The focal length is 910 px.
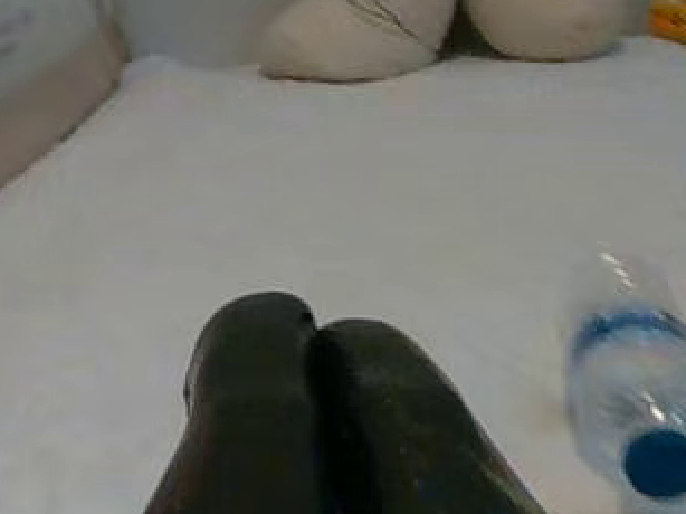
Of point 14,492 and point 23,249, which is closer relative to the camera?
point 14,492

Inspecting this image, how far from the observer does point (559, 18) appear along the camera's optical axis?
1176 millimetres

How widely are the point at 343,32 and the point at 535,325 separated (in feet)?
2.324

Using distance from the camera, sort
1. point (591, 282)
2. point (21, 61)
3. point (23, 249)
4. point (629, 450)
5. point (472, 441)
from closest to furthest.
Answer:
point (472, 441)
point (629, 450)
point (591, 282)
point (23, 249)
point (21, 61)

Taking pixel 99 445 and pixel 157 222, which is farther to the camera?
pixel 157 222

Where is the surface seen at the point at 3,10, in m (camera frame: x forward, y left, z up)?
(0.945, 0.365, 0.265)

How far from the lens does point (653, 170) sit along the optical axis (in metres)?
0.803

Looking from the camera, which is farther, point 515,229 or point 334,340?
point 515,229

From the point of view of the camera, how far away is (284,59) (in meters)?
1.200

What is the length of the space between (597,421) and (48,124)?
2.430ft

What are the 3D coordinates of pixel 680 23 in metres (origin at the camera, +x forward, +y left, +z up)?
(1.277, -0.445, 0.311)

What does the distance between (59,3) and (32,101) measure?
7.68 inches

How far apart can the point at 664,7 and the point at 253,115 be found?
628 millimetres

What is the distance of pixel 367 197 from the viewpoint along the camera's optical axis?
2.561 ft

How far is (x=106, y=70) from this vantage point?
46.82 inches

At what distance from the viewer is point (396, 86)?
3.736 feet

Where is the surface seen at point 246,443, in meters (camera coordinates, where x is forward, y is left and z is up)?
(0.069, 0.007, -0.014)

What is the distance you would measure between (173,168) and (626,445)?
1.917 feet

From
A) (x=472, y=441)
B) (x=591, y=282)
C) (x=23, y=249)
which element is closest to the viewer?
(x=472, y=441)

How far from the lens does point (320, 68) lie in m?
1.174

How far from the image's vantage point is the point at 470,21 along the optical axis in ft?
4.160

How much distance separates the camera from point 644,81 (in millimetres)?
1075

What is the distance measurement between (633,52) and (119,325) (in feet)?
2.854
